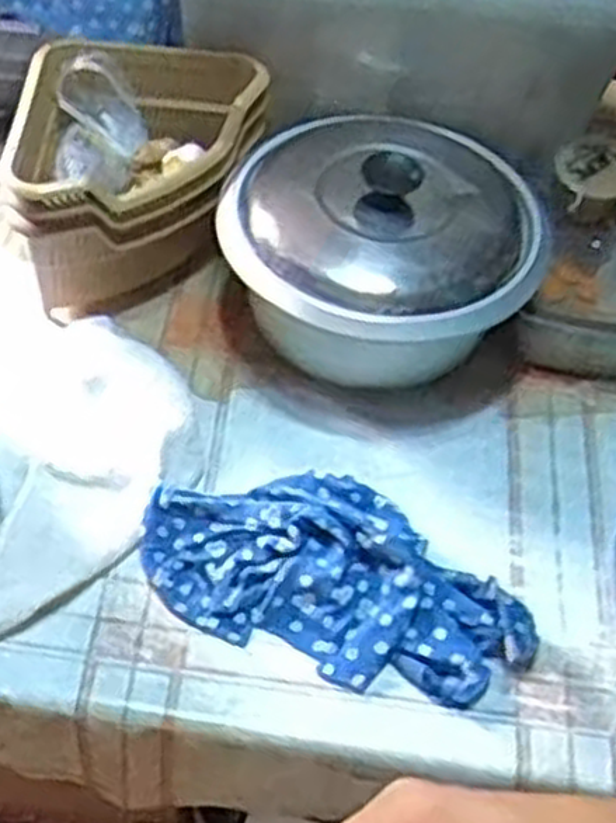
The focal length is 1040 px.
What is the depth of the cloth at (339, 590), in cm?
75.1
